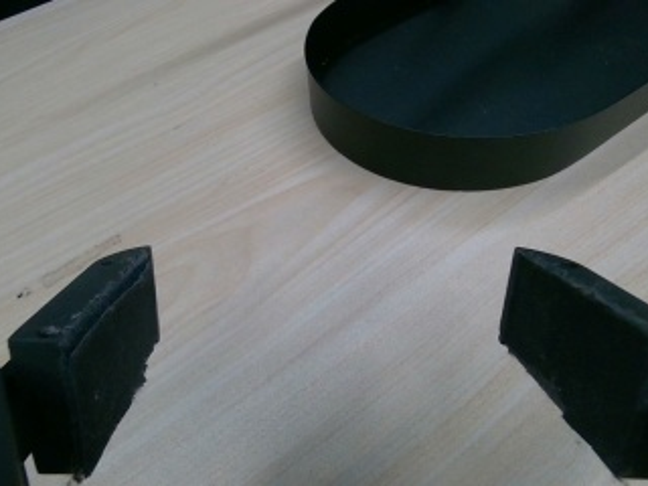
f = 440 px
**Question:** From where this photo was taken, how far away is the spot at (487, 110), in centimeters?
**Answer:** 22.9 cm

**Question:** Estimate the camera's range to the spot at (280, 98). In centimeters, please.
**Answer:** 25.3 cm

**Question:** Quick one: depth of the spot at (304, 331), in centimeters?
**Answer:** 17.0 cm

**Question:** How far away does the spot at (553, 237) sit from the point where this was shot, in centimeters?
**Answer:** 18.6 cm

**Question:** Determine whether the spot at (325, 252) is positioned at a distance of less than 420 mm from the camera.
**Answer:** yep

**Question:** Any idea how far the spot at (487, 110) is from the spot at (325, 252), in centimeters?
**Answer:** 11.6 cm

